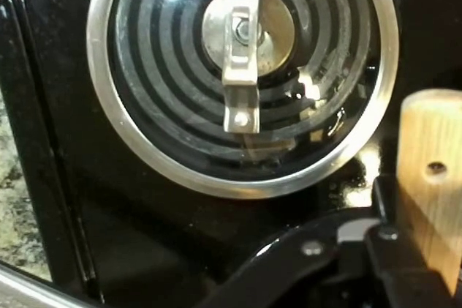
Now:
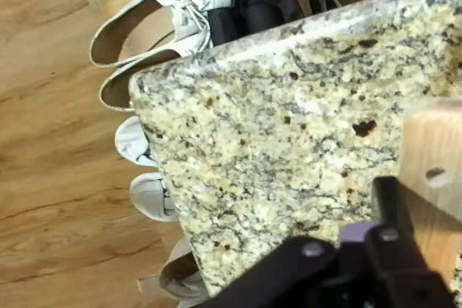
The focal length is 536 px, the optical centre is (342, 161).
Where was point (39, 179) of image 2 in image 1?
out of view
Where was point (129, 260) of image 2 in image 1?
out of view
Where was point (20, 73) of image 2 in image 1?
out of view
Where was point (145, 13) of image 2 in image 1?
out of view
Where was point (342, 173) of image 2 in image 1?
out of view
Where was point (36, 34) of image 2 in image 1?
out of view
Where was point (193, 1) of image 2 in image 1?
out of view
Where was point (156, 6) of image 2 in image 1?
out of view
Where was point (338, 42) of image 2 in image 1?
out of view
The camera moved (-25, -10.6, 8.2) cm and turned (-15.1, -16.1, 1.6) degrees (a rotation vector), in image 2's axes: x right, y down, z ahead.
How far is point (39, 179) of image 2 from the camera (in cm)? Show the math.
Match in image 1: out of view, so can't triangulate
Depth ~ 135.4 cm
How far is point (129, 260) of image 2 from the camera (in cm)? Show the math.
Match in image 1: out of view, so can't triangulate
Depth ~ 138.2 cm
